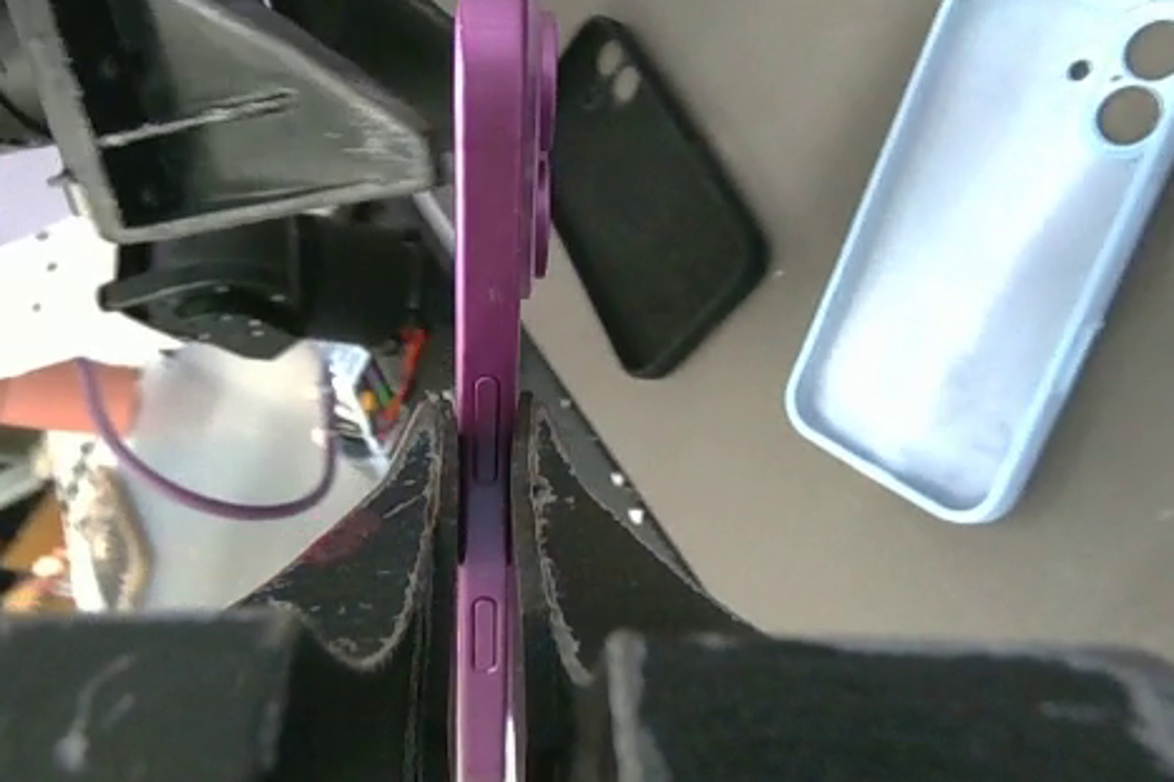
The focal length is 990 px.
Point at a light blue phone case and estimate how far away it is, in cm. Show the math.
Position in the image: (1011, 242)
Endpoints: (875, 168), (1122, 275)
Size in pixels = √((1122 − 875)² + (275 − 168)²) = 269 px
Real size ≈ 7.8 cm
Depth = focal length × real size ÷ size in pixels = 990 × 7.8 ÷ 269 = 28.7 cm
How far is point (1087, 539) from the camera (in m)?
0.251
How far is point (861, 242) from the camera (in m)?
0.309
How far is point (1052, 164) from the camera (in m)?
0.270
